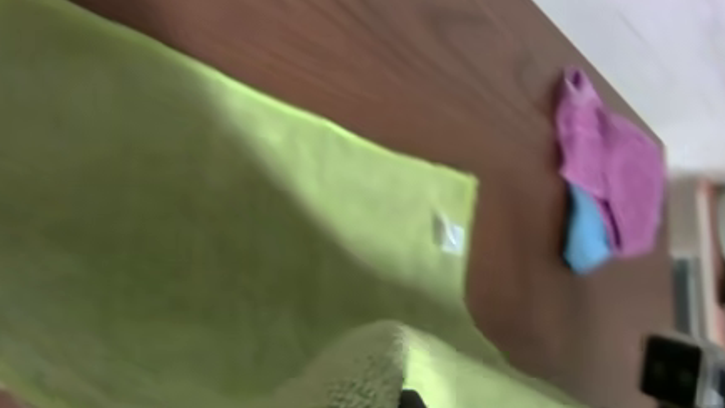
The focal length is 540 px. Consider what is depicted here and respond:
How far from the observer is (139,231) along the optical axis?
217 millimetres

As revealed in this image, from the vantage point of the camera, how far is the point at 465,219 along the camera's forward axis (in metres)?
0.398

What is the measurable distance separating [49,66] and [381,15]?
21.2cm

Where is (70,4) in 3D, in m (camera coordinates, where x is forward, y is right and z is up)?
(0.209, -0.110, 0.075)

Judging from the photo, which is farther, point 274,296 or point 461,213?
point 461,213

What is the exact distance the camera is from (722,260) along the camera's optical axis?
1.163m

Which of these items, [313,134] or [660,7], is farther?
[660,7]

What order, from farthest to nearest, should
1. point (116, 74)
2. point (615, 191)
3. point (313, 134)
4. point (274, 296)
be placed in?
point (615, 191), point (313, 134), point (274, 296), point (116, 74)

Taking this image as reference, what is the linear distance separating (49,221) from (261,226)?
3.65 inches

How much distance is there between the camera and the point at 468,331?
1.285 feet

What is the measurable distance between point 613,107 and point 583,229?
0.855ft

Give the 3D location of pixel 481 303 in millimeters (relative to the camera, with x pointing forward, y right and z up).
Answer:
(412, 92, -77)

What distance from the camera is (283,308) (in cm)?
26.5

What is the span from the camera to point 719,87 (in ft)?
2.493

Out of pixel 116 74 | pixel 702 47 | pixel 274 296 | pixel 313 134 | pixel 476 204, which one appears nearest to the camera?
pixel 116 74

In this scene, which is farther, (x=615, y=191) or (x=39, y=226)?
(x=615, y=191)

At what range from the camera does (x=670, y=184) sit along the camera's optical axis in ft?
3.842

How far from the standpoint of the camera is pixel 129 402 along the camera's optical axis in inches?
7.95

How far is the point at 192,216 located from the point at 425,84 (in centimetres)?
21.0

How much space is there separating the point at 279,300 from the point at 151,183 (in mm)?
83

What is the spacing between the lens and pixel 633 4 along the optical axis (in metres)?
0.583

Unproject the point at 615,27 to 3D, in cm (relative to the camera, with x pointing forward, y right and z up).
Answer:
(62.3, 29.3, 20.4)

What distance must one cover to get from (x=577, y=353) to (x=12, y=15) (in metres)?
0.534
